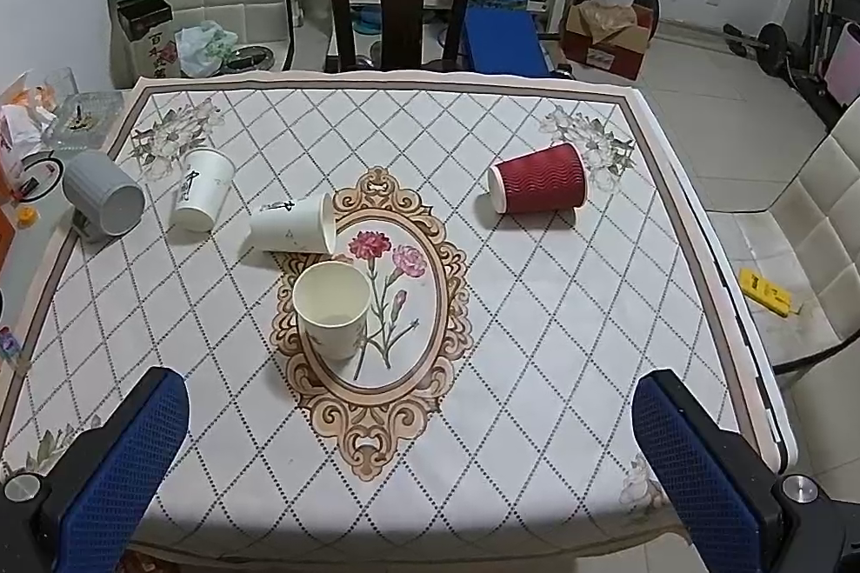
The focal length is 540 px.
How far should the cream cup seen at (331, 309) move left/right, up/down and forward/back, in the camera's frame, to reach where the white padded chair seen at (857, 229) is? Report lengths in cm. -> 104.7 centimeters right, 6.5 centimeters up and 36.1 centimeters forward.
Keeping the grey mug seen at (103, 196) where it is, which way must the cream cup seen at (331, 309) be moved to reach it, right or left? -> Left.
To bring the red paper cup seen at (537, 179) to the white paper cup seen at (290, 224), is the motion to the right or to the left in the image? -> Left.
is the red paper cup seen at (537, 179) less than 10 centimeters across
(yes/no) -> Yes.
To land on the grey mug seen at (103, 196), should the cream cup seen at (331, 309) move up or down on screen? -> Up.
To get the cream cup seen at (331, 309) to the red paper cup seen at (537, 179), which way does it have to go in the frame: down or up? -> Up.
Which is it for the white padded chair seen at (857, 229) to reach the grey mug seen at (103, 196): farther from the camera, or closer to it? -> Closer.
